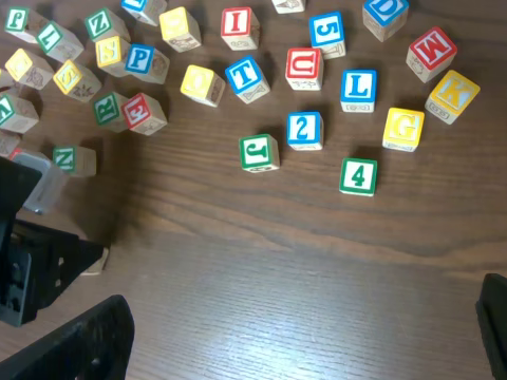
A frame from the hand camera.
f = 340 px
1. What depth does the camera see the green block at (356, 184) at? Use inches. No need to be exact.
12 in.
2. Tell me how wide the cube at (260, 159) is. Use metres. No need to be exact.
0.04 m, roughly.
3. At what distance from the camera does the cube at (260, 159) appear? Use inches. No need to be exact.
Roughly 13 in from the viewpoint.
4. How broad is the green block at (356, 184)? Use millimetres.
Looks like 29 mm.
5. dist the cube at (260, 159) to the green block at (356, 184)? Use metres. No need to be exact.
It's about 0.09 m.
